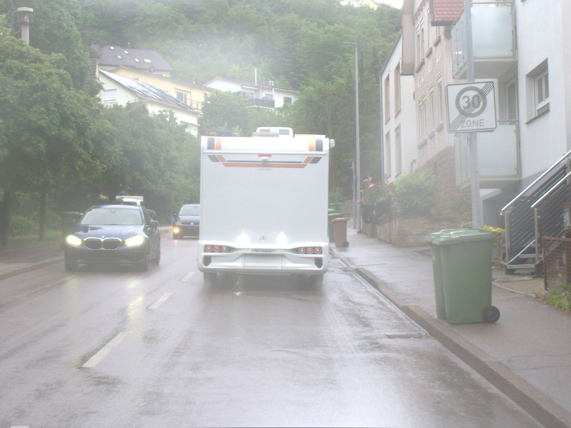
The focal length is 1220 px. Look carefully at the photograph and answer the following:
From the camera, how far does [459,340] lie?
41.7 feet

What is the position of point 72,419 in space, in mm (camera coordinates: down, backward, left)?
(1466, -8757, 1522)

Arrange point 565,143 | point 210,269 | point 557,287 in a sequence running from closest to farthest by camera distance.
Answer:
point 557,287 → point 210,269 → point 565,143

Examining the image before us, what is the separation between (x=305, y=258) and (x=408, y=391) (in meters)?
10.4

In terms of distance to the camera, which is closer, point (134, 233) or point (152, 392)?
point (152, 392)

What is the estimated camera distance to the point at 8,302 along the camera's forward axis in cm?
1837

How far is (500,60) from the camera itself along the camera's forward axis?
92.0ft

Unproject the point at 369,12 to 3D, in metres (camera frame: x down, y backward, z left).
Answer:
(-3.40, -20.74, -1.43)

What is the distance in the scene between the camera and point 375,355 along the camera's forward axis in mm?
12126

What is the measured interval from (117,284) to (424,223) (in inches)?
634

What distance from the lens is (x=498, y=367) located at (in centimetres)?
1063

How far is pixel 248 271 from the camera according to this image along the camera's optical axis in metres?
20.3

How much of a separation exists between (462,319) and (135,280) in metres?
10.5

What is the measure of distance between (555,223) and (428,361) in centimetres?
960

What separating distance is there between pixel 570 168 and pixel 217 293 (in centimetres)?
813

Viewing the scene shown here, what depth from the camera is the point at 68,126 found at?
31.0 m

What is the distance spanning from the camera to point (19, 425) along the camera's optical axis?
8272 mm

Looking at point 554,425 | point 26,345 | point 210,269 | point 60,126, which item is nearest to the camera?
point 554,425

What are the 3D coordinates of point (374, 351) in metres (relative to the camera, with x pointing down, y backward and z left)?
(1.39, -12.39, -0.90)

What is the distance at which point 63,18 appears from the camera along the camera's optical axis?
58.9 meters

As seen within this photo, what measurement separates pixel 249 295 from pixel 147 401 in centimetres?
1123

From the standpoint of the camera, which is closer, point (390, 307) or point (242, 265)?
point (390, 307)

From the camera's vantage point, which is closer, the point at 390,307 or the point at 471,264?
the point at 471,264
